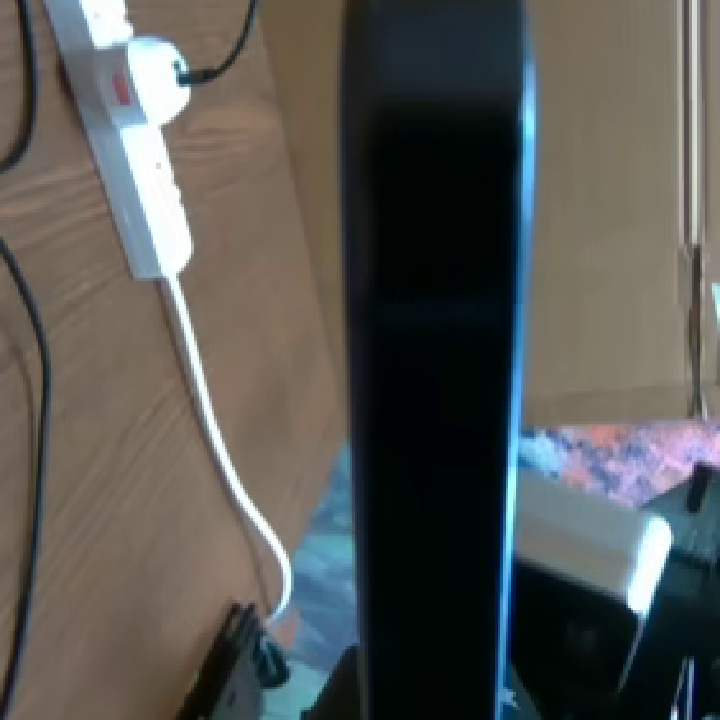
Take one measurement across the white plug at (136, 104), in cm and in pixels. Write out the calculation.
True span ≈ 6.7 cm
Edges: (84, 121), (186, 88)
Span in the image = √((186 - 84)² + (121 - 88)²) = 107 px
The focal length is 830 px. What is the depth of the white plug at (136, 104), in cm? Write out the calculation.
Distance from the camera = focal length × true span / span in the image = 830 × 6.7 / 107 = 52.0 cm
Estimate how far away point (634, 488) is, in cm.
107.1
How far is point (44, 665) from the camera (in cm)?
44.9
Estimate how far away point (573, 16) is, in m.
0.83
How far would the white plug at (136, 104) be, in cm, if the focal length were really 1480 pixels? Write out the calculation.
Distance from the camera = focal length × true span / span in the image = 1480 × 6.7 / 107 = 92.7 cm
